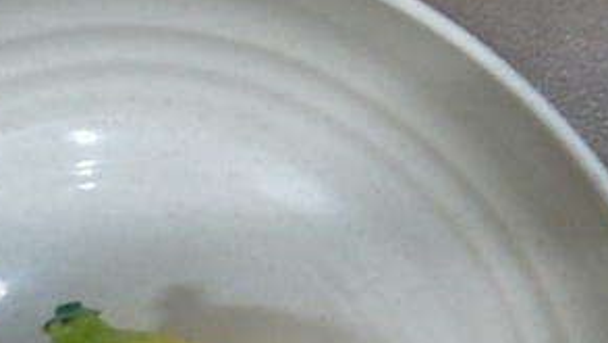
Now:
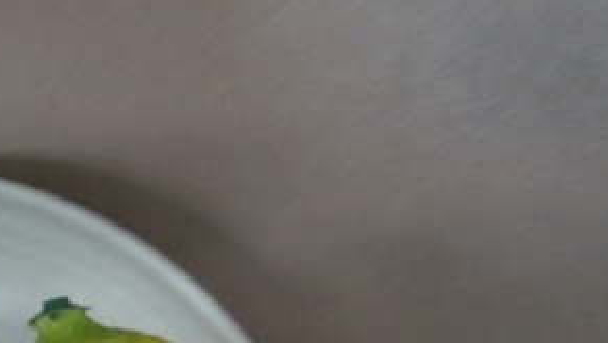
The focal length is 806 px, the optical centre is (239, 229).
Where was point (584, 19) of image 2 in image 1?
out of view
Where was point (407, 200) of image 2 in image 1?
out of view
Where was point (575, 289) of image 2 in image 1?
out of view
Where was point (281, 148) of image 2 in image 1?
out of view
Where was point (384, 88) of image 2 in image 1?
out of view
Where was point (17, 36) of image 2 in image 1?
out of view
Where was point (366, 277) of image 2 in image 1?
out of view
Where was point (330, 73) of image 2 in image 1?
out of view
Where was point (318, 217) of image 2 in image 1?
out of view
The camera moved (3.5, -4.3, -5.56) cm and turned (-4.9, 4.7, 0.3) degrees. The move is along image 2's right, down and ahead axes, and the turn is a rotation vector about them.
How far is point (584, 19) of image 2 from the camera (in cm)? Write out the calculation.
Same point in image 1: out of view, so can't triangulate
Depth ~ 19.6 cm
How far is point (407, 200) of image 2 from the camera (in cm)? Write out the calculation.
Same point in image 1: out of view, so can't triangulate
Depth ~ 20.1 cm
